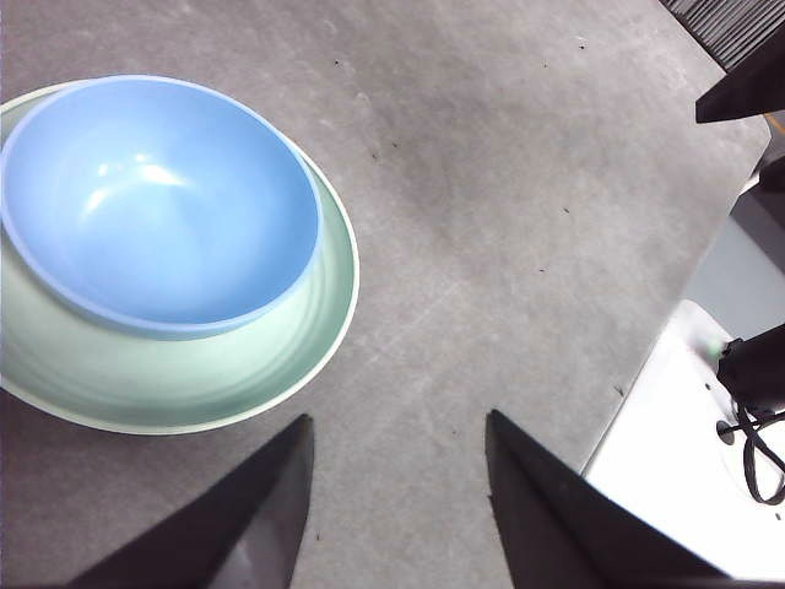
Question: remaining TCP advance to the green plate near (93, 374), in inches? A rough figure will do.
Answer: approximately 4 inches

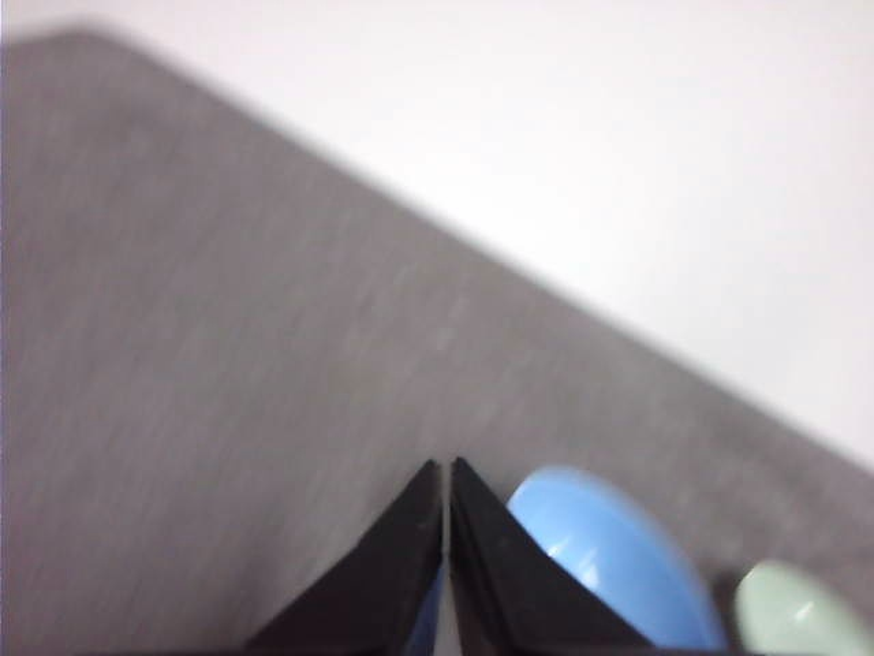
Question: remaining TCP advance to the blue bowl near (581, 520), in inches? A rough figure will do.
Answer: approximately 8 inches

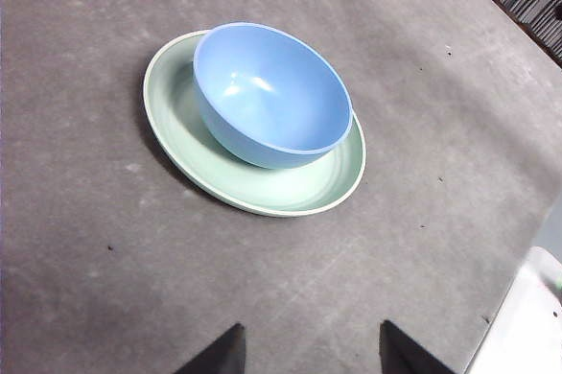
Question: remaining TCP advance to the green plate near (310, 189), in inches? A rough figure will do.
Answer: approximately 11 inches

